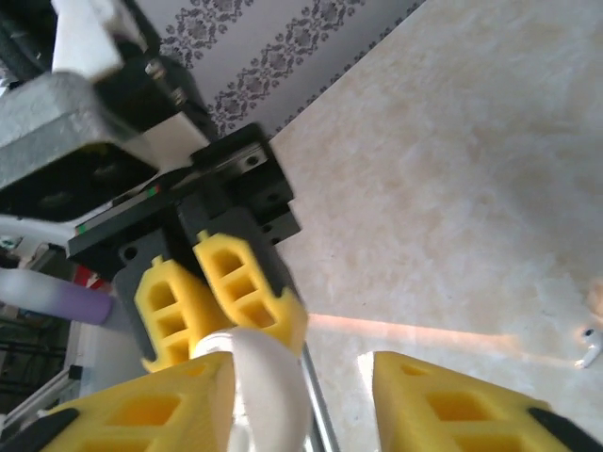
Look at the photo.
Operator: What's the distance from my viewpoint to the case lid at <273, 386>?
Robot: Around 0.107 meters.
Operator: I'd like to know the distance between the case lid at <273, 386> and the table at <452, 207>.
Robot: Around 0.358 meters.
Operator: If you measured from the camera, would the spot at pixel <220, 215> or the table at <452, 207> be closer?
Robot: The spot at pixel <220, 215>.
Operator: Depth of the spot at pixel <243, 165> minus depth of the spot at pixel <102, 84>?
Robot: Around 0.058 meters.
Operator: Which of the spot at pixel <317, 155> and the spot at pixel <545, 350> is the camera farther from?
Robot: The spot at pixel <317, 155>.
